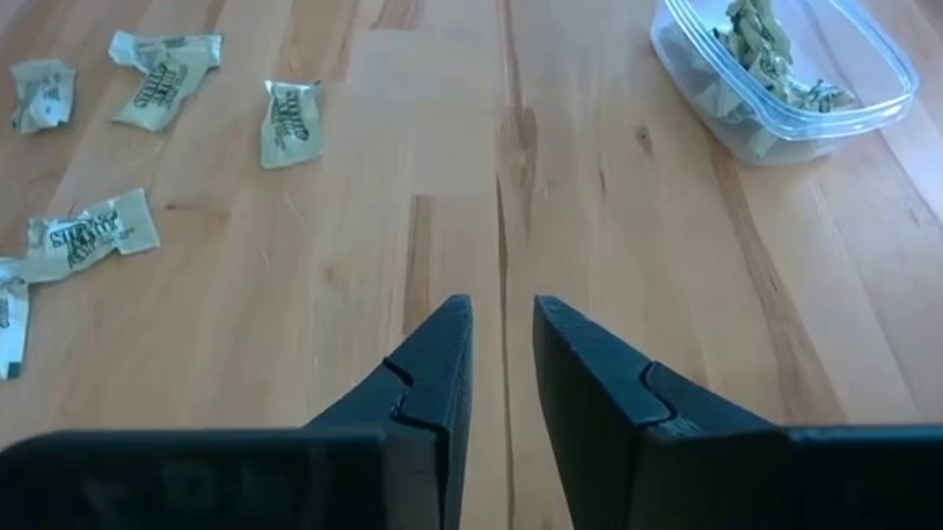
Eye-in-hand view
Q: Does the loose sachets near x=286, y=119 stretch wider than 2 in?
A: Nope
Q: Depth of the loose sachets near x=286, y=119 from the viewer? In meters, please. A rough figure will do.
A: About 0.29 m
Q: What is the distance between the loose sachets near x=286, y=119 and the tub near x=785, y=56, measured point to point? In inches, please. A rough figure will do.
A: About 11 in
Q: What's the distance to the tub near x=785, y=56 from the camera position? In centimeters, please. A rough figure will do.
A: About 30 cm
